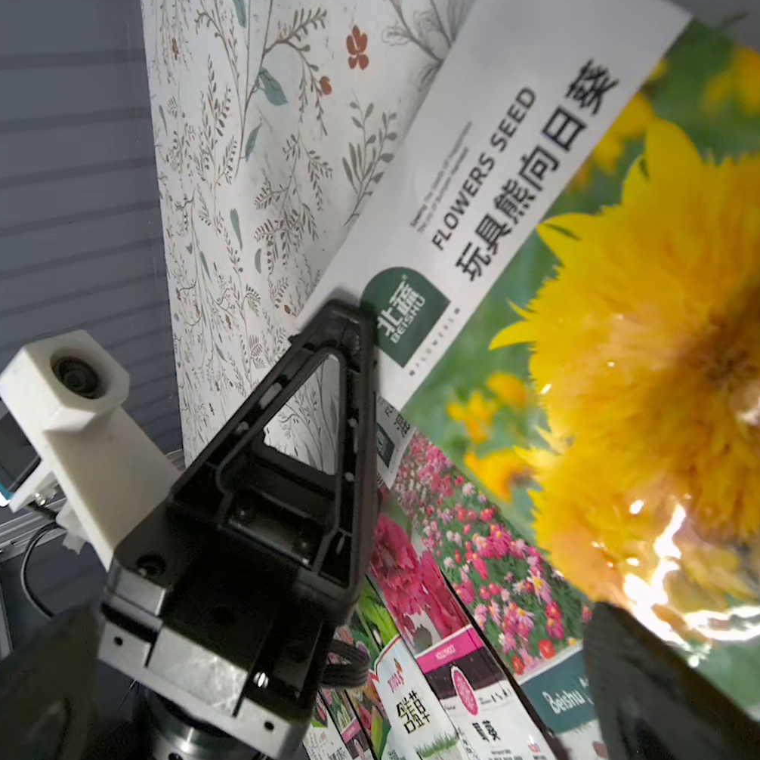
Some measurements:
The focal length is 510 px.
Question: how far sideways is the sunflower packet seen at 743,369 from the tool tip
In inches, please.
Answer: right 3.3 inches

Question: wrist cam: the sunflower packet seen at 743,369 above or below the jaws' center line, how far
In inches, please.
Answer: up 1.4 inches

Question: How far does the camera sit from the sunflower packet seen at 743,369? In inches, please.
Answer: ~4.3 inches

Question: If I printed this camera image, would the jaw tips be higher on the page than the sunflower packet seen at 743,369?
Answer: no

